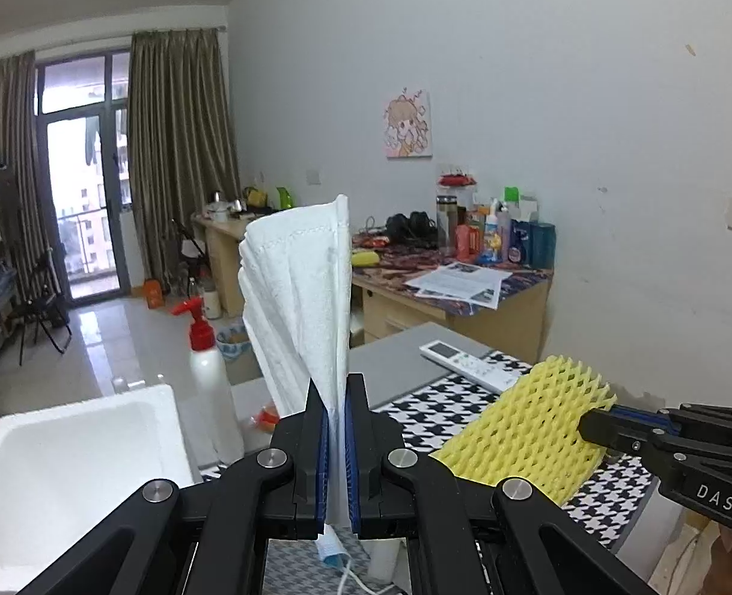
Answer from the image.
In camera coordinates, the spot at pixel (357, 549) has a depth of 28.2 centimetres.
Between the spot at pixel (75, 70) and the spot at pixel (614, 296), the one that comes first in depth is the spot at pixel (614, 296).
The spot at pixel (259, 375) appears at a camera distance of 181.4 centimetres.
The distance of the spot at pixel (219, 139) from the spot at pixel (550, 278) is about 337.5 centimetres.
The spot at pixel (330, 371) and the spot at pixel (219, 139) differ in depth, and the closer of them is the spot at pixel (330, 371).
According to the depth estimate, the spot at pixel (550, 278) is 112.8 centimetres from the camera.
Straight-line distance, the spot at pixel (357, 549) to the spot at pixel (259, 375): 163.2 centimetres.
